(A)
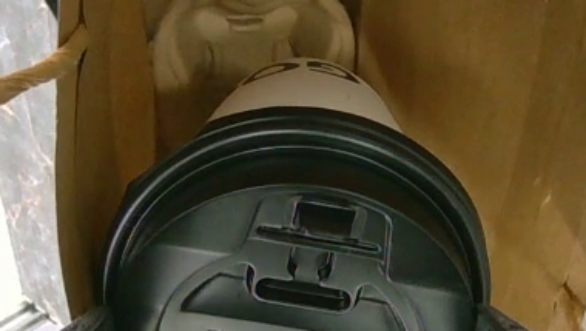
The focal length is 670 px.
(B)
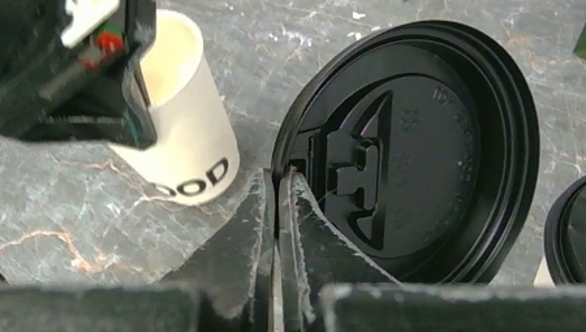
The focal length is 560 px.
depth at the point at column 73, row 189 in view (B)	17.4 inches.
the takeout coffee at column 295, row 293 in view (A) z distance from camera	5.4 inches.
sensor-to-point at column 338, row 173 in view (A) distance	5.0 inches.
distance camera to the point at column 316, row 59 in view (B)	18.7 inches.
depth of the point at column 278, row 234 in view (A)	5.0 inches.
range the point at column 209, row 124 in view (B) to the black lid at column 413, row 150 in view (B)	7.5 inches.
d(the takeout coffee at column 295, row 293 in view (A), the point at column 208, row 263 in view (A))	0.8 inches.
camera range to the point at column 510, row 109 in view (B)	6.8 inches.
